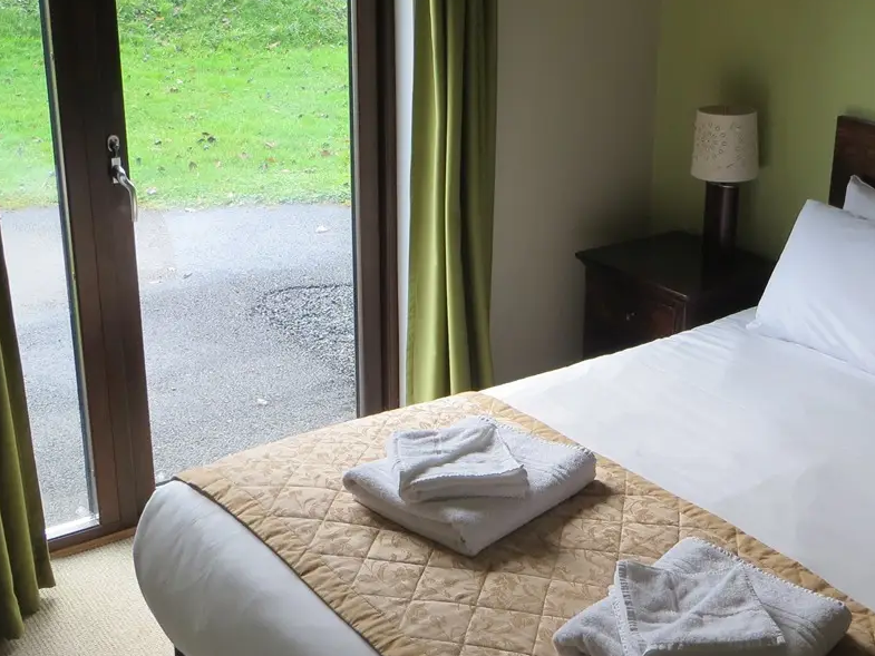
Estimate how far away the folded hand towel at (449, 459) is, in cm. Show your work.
Endpoints: (393, 468), (519, 461)
Physical size: about 23.2 cm
Size in pixels = sqrt((519 - 393)^2 + (468 - 461)^2) = 126 px
Focal length: about 1130 px
Distance from the camera = focal length * physical size / size in pixels = 1130 * 23.2 / 126 = 208.1 cm
